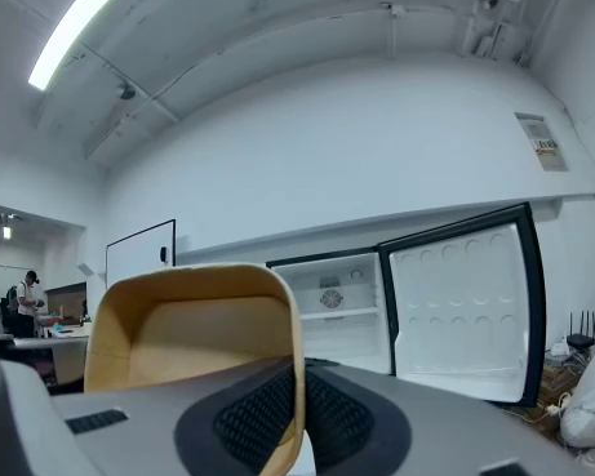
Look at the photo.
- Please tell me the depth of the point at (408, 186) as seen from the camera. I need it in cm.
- Around 109.1 cm.
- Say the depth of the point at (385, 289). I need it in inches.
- Depth: 22.2 in.
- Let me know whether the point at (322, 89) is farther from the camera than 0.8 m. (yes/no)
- yes
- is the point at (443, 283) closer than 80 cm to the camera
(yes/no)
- yes
